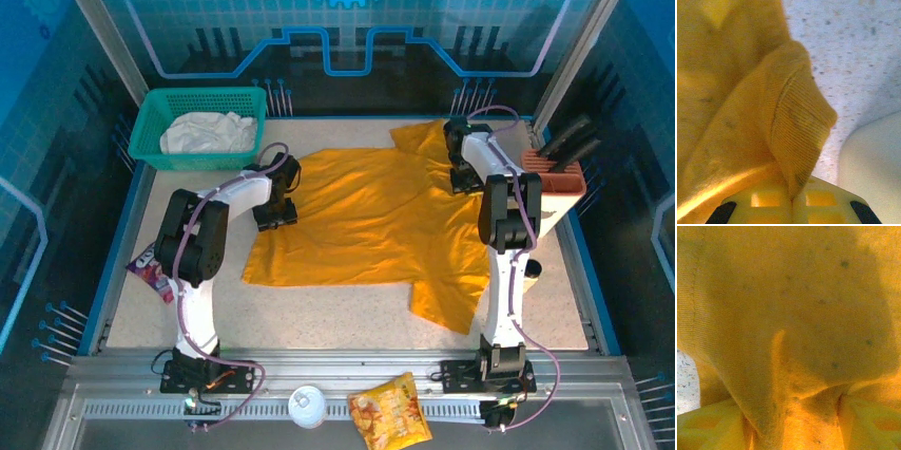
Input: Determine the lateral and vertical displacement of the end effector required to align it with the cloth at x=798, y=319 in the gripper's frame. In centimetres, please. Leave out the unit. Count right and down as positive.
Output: (0, -4)
